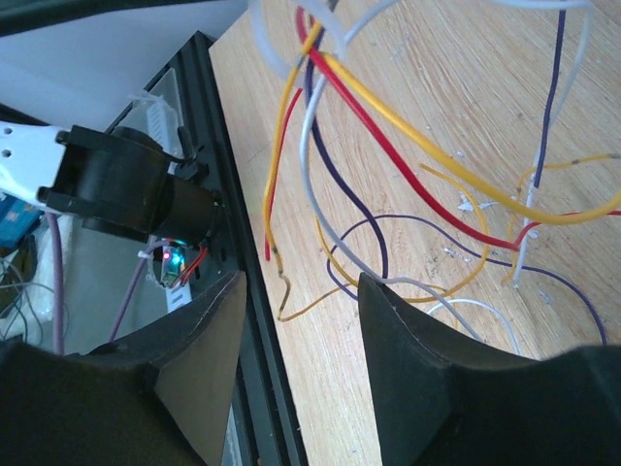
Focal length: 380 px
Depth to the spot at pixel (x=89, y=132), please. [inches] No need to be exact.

11 in

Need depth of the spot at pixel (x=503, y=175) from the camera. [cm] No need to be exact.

25 cm

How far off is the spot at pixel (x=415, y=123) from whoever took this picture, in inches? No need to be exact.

12 in

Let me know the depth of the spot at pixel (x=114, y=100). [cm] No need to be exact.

62 cm

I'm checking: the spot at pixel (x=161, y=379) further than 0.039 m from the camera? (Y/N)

Y

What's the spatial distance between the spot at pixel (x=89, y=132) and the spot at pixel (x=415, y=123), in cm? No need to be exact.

25 cm

